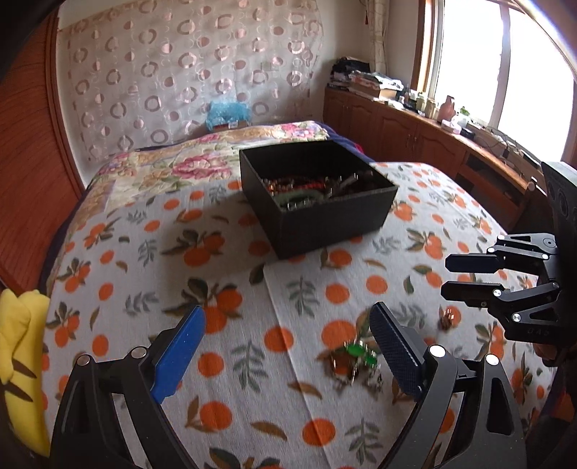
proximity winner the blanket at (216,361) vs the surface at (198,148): blanket at (216,361)
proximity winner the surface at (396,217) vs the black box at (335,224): black box at (335,224)
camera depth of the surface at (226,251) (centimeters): 20.3
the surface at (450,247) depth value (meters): 0.223
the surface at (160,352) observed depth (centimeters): 6.9
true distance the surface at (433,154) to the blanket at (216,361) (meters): 1.503
